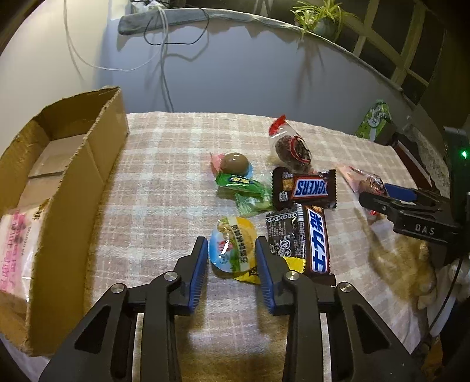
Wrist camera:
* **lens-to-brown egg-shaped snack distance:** 16.9 cm
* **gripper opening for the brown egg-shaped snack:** 2.7 cm
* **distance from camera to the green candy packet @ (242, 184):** 15.8 cm
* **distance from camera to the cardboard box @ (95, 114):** 17.2 cm
